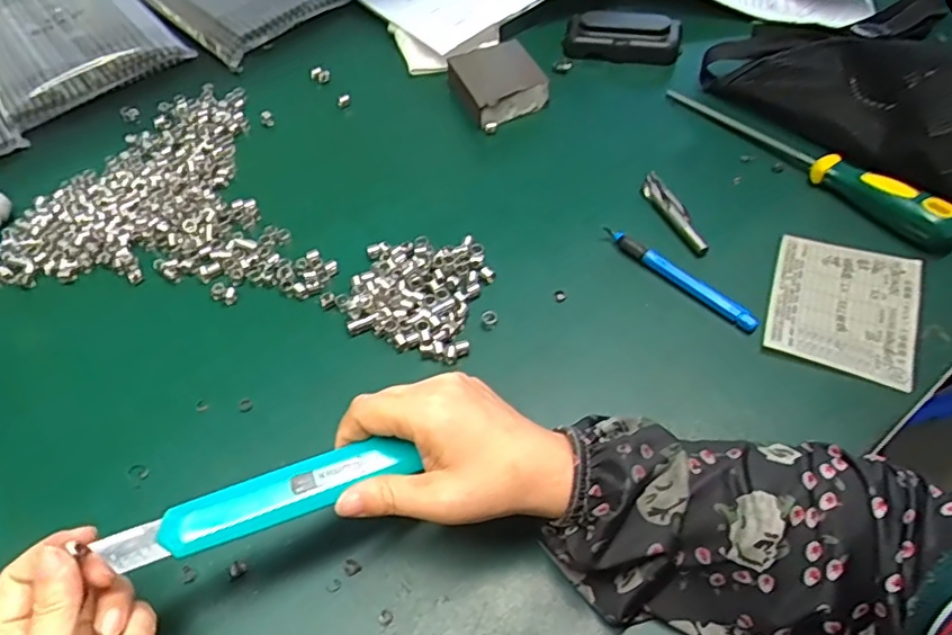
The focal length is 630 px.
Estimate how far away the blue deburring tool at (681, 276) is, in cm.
43.4
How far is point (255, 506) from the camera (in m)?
0.298
